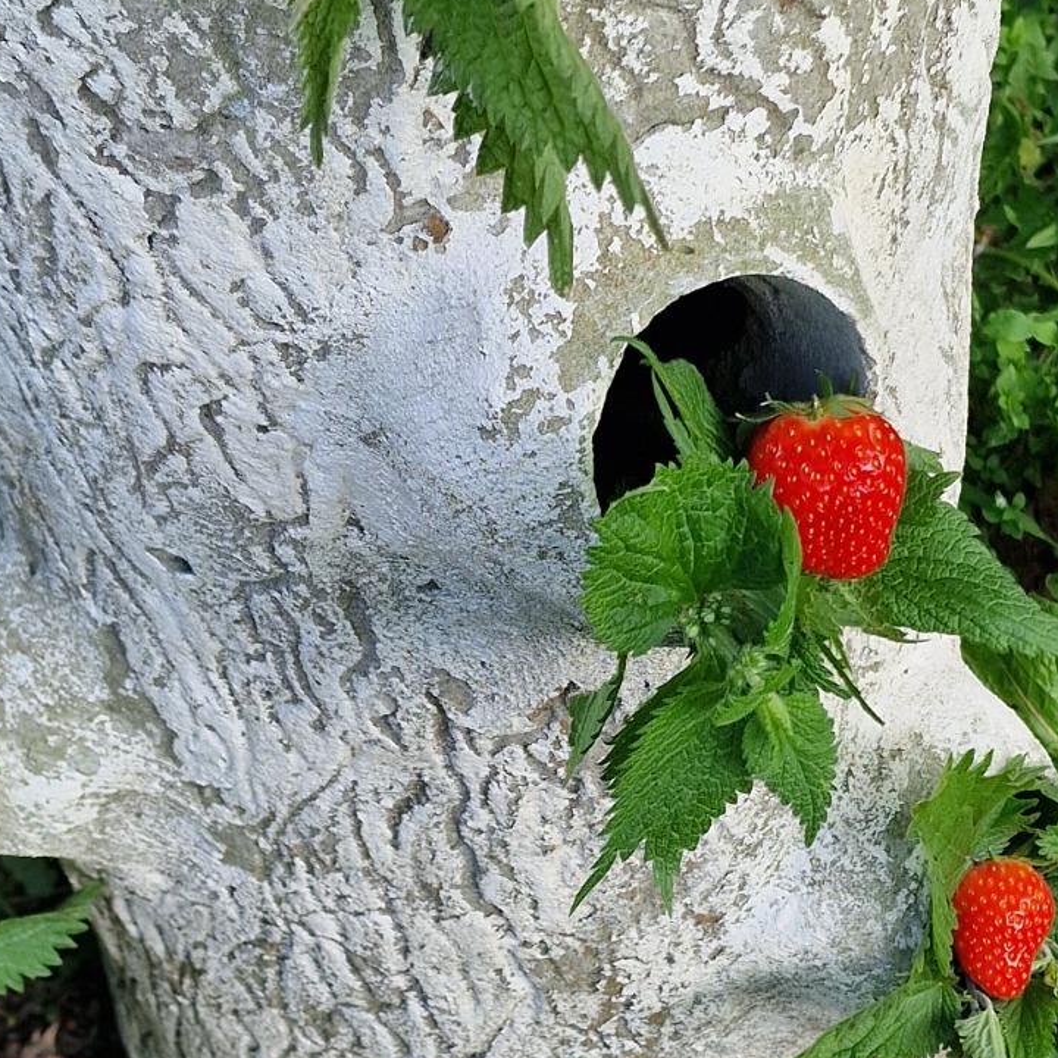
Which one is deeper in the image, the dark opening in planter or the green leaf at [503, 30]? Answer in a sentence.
Of the two, the green leaf at [503, 30] and the dark opening in planter, the farther is the dark opening in planter.
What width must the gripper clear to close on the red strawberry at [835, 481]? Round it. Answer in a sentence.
For the red strawberry at [835, 481], the width is 4 cm.
